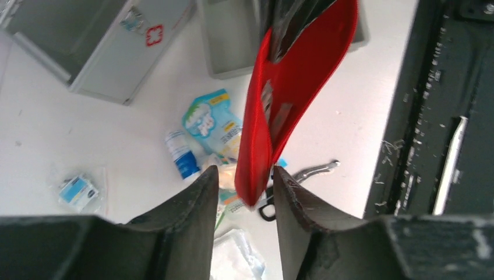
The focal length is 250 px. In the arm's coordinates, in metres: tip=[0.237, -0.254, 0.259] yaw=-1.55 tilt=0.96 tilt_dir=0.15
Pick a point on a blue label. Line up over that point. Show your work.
Blue label: pixel (181, 154)
Spot straight below the gripper: (245, 171)
Error right in the image ≈ -0.144 m
Error up in the image ≈ 0.013 m
Image right, in the arm's axes = (cos(yaw), sin(yaw)) = (cos(-1.55), sin(-1.55)) = (0.021, -1.000)
Image up, in the arm's axes = (-sin(yaw), cos(yaw)) = (1.000, 0.021)
Move = error right × image right + error up × image up = -0.144 × (0.021, -1.000) + 0.013 × (1.000, 0.021) = (0.010, 0.144) m
Goal = tip + move = (0.237, -0.254) + (0.010, 0.144) = (0.247, -0.110) m
Length of the move = √(0.010² + 0.144²) = 0.144 m
Lined up before the move (within 0.02 m)? 0.144 ≥ 0.02, so no
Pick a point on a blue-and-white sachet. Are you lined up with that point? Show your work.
Blue-and-white sachet: pixel (210, 119)
Spot straight below the gripper: (245, 171)
Error right in the image ≈ -0.100 m
Error up in the image ≈ 0.066 m
Image right, in the arm's axes = (cos(yaw), sin(yaw)) = (cos(-1.55), sin(-1.55)) = (0.021, -1.000)
Image up, in the arm's axes = (-sin(yaw), cos(yaw)) = (1.000, 0.021)
Move = error right × image right + error up × image up = -0.100 × (0.021, -1.000) + 0.066 × (1.000, 0.021) = (0.064, 0.101) m
Goal = tip + move = (0.237, -0.254) + (0.064, 0.101) = (0.301, -0.153) m
Length of the move = √(0.064² + 0.101²) = 0.120 m
Lined up (within 0.02 m)? 0.120 ≥ 0.02, so no
